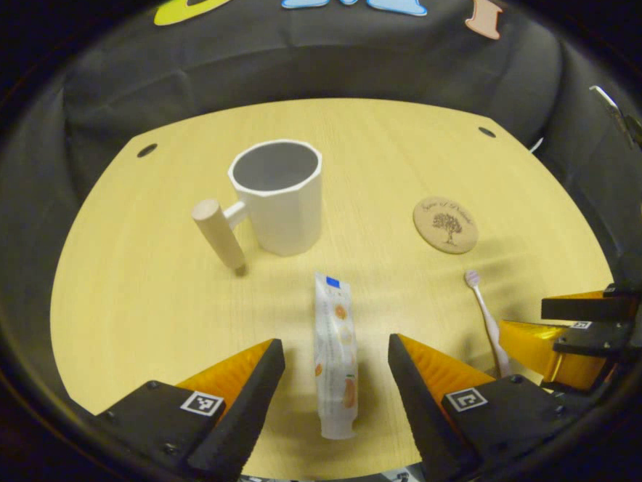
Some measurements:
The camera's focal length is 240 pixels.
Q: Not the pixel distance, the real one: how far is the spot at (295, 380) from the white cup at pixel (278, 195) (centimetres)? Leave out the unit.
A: 17.7
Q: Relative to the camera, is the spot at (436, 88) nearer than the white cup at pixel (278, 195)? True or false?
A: False.
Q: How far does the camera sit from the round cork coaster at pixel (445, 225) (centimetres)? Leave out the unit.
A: 26.8
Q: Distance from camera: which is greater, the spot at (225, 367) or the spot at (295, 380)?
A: spot at (295, 380)
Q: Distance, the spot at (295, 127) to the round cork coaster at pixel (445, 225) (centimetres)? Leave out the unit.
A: 34.8
